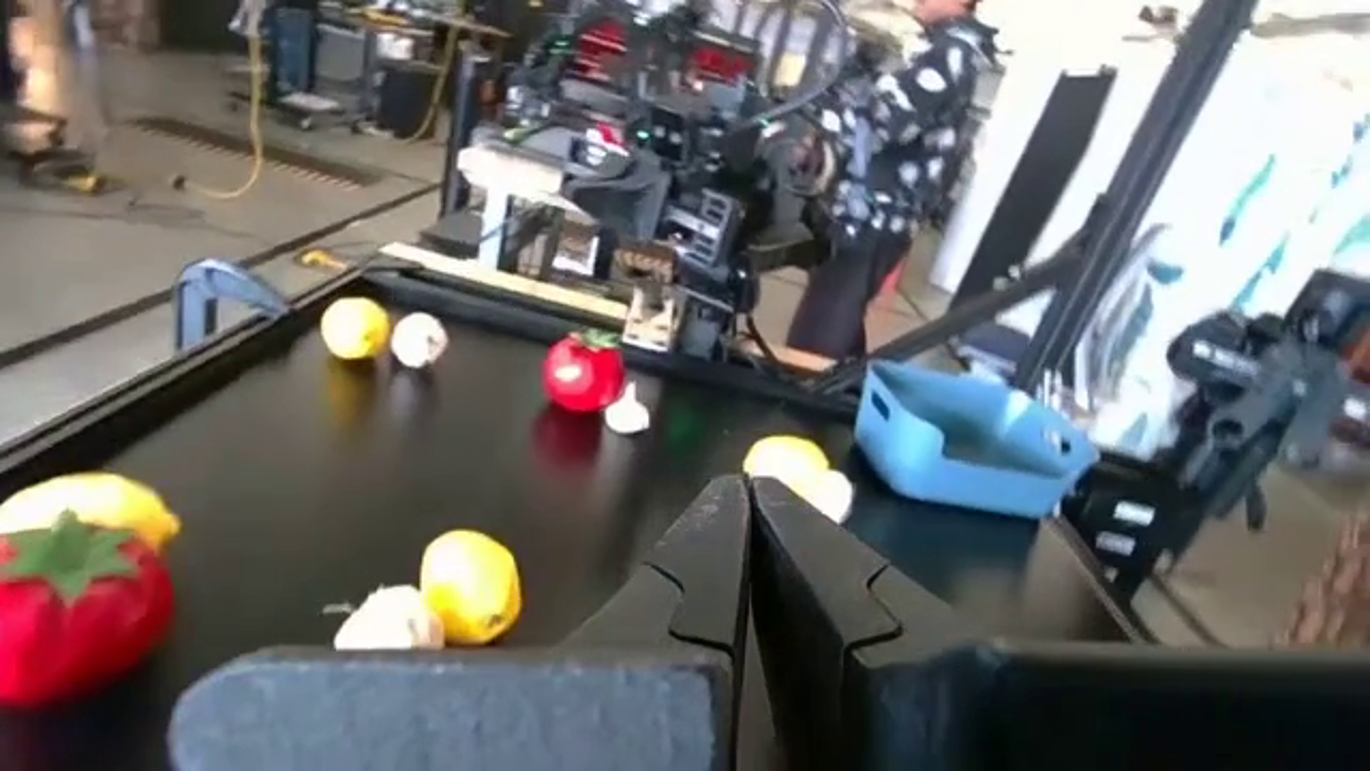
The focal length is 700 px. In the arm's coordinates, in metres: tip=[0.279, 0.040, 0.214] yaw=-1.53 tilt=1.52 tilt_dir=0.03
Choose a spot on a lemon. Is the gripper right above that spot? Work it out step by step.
Lemon: at (467, 575)
Going straight down, the gripper lands: below the image
Offset right in the image ≈ -0.082 m
Offset up in the image ≈ 0.187 m
Image right, in the arm's axes = (cos(yaw), sin(yaw)) = (cos(-1.53), sin(-1.53)) = (0.041, -0.999)
Image up, in the arm's axes = (-sin(yaw), cos(yaw)) = (0.999, 0.041)
Move = offset right × image right + offset up × image up = -0.082 × (0.041, -0.999) + 0.187 × (0.999, 0.041) = (0.183, 0.090) m
Target = tip + move = (0.279, 0.040) + (0.183, 0.090) = (0.462, 0.130) m
Length of the move = √(0.183² + 0.090²) = 0.204 m
Lined up (within 0.02 m)? 0.204 ≥ 0.02, so no
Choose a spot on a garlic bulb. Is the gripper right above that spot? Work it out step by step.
Garlic bulb: at (392, 624)
Going straight down, the gripper lands: below the image
Offset right in the image ≈ -0.105 m
Offset up in the image ≈ 0.150 m
Image right, in the arm's axes = (cos(yaw), sin(yaw)) = (cos(-1.53), sin(-1.53)) = (0.041, -0.999)
Image up, in the arm's axes = (-sin(yaw), cos(yaw)) = (0.999, 0.041)
Move = offset right × image right + offset up × image up = -0.105 × (0.041, -0.999) + 0.150 × (0.999, 0.041) = (0.146, 0.111) m
Target = tip + move = (0.279, 0.040) + (0.146, 0.111) = (0.425, 0.151) m
Length of the move = √(0.146² + 0.111²) = 0.183 m
Lined up (within 0.02 m)? 0.183 ≥ 0.02, so no
